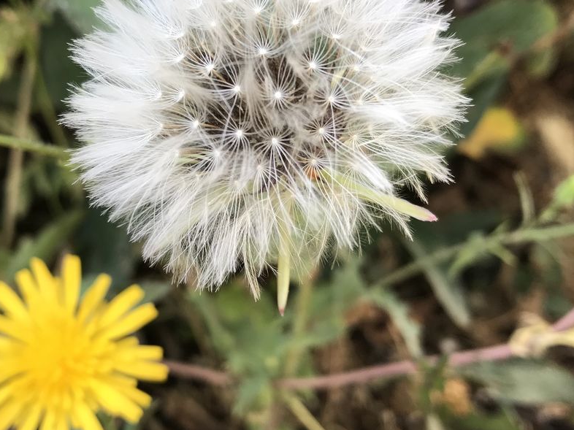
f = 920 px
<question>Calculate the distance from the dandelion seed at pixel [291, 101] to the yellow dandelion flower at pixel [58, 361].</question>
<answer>Approx. 5.1 centimeters.</answer>
